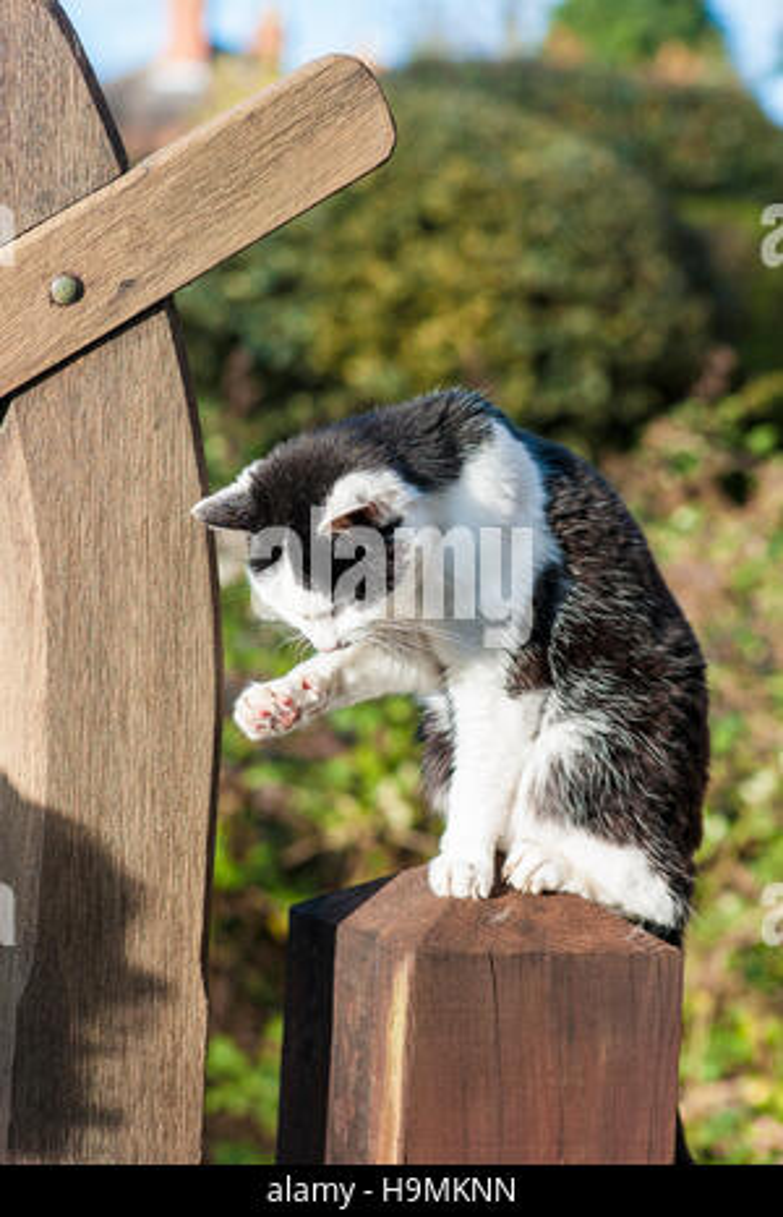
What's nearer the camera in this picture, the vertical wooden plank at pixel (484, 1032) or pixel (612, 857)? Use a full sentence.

Of the vertical wooden plank at pixel (484, 1032) and pixel (612, 857), the camera is closer to the vertical wooden plank at pixel (484, 1032).

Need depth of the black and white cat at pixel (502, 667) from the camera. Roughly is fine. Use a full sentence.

The z-distance from the camera to the black and white cat at pixel (502, 667) is 107 centimeters.

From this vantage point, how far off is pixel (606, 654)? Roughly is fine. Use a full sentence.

Relative to the camera, pixel (606, 654) sits at a depth of 109 centimeters.

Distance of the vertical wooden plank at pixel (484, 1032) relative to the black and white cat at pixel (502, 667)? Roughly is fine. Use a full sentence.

Going straight from the black and white cat at pixel (502, 667) to the vertical wooden plank at pixel (484, 1032) covers 20 centimeters.

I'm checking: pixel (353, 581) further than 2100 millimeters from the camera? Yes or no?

no

